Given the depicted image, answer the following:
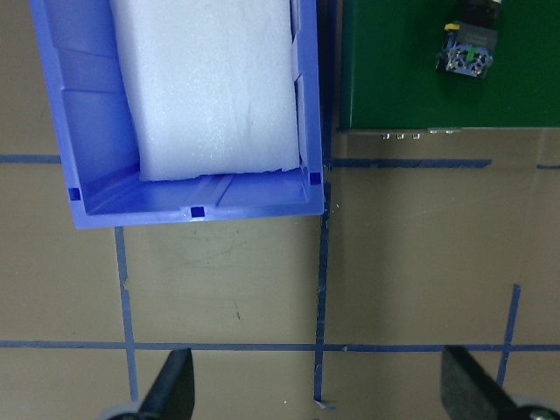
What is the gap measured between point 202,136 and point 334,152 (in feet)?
0.477

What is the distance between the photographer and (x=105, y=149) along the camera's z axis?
0.361m

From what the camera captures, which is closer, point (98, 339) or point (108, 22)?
point (108, 22)

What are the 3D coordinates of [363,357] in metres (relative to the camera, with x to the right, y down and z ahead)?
(0.104, 0.188, 0.522)

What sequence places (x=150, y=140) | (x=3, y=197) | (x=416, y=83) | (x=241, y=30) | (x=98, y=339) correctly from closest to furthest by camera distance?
(x=416, y=83) < (x=241, y=30) < (x=150, y=140) < (x=3, y=197) < (x=98, y=339)

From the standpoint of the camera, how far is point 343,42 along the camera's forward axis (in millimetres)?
366

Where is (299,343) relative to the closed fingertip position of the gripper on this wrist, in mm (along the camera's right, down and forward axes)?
(10, 110, 356)

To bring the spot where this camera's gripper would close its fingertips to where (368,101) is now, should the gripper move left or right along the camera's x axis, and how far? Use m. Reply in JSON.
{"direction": "right", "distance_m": 0.066}

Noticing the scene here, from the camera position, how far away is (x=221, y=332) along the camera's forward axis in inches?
20.14

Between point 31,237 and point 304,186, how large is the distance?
343 mm

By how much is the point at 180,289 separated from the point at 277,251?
128mm

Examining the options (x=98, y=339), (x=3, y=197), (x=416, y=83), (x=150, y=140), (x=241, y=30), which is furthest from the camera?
(x=98, y=339)

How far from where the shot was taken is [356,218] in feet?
1.552

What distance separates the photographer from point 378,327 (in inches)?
20.11

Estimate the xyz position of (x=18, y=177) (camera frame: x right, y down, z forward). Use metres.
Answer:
(-0.298, -0.039, 0.457)

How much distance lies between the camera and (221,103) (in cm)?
40.4

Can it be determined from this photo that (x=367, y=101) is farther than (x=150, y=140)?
No

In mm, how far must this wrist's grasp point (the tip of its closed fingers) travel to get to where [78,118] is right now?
270

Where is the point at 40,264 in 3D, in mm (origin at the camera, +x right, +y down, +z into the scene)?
(-289, 64, 485)

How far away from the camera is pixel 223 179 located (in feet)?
1.357

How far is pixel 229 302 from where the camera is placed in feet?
1.641

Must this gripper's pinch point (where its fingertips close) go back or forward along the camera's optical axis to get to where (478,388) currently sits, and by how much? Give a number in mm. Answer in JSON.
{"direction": "back", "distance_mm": 43}

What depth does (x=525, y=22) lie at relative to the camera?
13.91 inches

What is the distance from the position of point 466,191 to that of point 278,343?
293 mm

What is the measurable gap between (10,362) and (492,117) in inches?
24.78

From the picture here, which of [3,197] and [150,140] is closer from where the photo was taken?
[150,140]

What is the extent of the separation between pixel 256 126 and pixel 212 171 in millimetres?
65
